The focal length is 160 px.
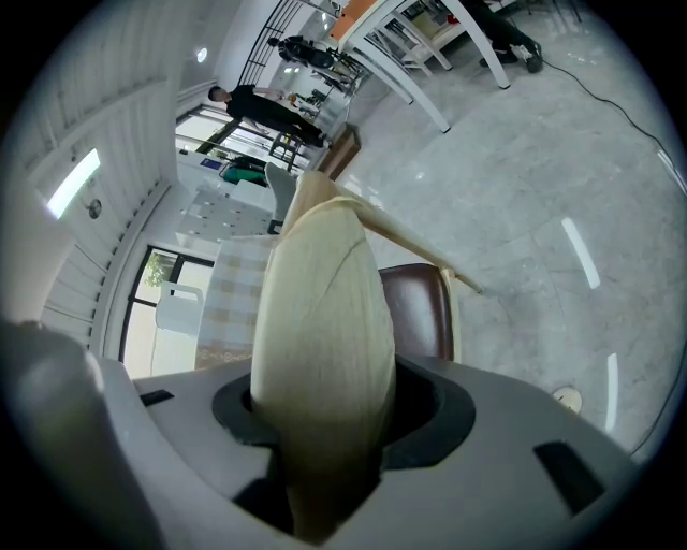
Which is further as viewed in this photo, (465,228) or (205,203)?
(205,203)

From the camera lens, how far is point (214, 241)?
1.943 m

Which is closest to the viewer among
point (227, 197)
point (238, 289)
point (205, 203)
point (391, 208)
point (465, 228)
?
point (238, 289)

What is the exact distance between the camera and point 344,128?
1.674 metres

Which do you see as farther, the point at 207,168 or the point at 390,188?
the point at 207,168

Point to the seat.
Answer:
[413,313]

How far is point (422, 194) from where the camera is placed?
2.677 feet

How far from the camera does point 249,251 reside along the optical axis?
41.2cm

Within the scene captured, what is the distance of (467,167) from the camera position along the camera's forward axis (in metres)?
0.596

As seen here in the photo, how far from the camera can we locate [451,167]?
26.46 inches

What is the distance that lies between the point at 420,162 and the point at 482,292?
849 millimetres

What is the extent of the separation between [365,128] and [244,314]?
7.485 feet

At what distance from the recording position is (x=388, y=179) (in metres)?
1.093

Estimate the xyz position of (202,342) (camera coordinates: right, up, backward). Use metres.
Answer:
(-0.310, -0.151, -0.274)

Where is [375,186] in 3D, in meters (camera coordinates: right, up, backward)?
(0.252, 0.700, -1.206)

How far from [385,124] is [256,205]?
7.696 ft

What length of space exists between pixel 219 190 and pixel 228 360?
314.6 cm

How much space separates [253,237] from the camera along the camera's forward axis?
17.04 inches
